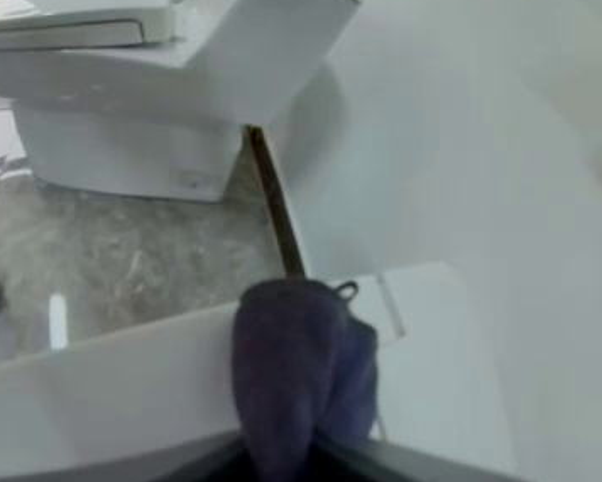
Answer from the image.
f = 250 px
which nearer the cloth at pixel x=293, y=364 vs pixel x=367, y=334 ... The cloth at pixel x=293, y=364.
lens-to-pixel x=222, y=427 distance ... 8 cm.
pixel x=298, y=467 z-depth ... 7 cm.
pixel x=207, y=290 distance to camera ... 60 cm.
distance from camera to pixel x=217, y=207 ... 75 cm.
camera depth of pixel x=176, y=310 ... 54 cm.
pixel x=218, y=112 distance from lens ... 48 cm.
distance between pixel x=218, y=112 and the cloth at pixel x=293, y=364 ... 51 cm.
